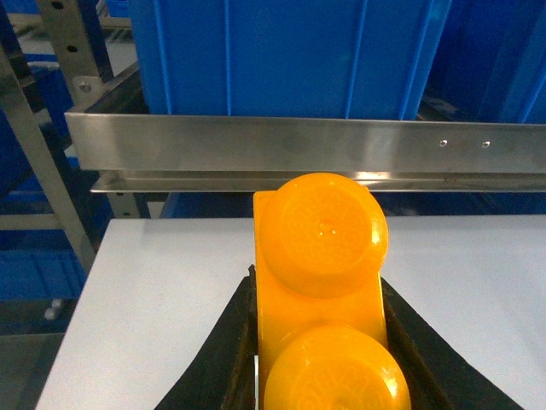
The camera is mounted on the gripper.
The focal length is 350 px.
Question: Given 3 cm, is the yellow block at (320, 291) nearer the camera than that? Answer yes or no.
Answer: No

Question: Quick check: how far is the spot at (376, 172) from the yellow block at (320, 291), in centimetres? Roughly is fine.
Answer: It's about 38 cm.

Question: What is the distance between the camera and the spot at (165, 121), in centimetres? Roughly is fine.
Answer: The camera is 36 cm from the spot at (165, 121).

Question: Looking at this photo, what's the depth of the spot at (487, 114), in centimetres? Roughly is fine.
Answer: 44 cm.

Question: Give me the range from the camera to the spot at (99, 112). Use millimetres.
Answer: Somewhere near 385 mm.

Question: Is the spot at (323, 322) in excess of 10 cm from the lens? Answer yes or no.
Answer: No

